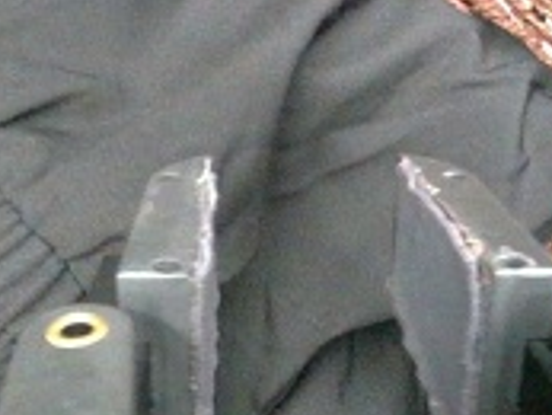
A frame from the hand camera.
range to the spot at (384, 330) - 17.7 centimetres
nearer item, the spot at (550, 71) vs the garment @ (52, 52) - The garment @ (52, 52)
the spot at (7, 52) z distance from camera - 15.4 centimetres
estimated depth of the spot at (253, 186) - 14.7 centimetres
the spot at (307, 110) camera distance - 16.6 centimetres
viewer distance to the spot at (355, 158) - 17.1 centimetres
sensor-to-spot at (221, 324) distance - 16.0 centimetres
